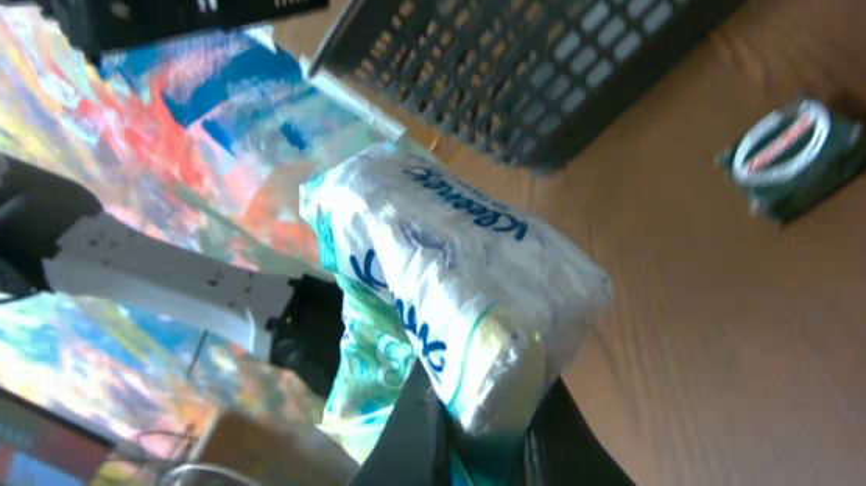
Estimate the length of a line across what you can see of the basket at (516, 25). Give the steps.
Physical span ≈ 35.3 cm
Edge pixels: (321, 48), (692, 48)
Span in the image = 692 - 321 = 371 px
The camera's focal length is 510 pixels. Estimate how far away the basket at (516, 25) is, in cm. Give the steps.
Distance = focal length * physical span / span in the image = 510 * 35.3 / 371 = 48.5 cm
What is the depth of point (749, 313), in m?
0.275
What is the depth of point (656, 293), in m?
0.340
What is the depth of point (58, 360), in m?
1.459
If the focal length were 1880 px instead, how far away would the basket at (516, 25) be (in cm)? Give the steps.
Distance = focal length * physical span / span in the image = 1880 * 35.3 / 371 = 178.9 cm
